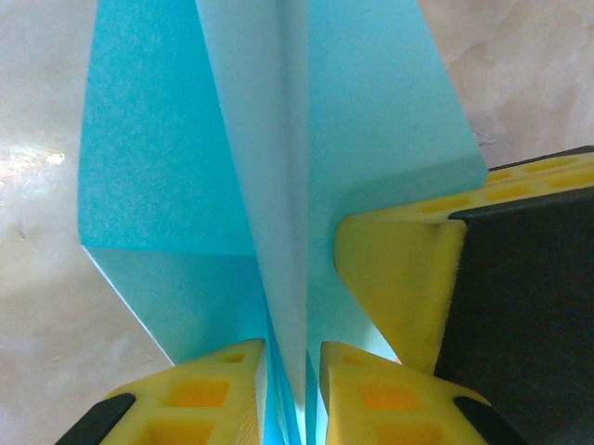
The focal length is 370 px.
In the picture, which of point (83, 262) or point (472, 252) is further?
point (83, 262)

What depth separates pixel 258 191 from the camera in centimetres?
9.4

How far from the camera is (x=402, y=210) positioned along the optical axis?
8.4cm

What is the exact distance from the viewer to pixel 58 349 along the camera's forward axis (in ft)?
0.293

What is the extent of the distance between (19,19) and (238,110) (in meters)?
0.046

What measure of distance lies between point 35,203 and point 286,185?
5.7cm

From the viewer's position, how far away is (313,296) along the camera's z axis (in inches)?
4.02

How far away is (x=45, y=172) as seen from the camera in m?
0.079

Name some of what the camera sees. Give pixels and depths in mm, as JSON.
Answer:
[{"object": "blue paper", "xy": [371, 111], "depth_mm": 88}]

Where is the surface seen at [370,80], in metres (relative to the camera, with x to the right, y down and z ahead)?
(0.019, -0.035, 0.087)

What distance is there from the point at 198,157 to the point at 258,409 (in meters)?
0.060

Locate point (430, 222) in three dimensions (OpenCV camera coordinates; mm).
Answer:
(25, 0, 66)

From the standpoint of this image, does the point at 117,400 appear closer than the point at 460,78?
Yes

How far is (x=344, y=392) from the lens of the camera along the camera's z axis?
66 mm

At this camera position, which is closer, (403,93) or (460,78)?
(403,93)

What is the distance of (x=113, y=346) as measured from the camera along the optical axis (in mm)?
94

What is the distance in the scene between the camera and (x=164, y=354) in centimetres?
10.1

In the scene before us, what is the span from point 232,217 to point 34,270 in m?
0.047
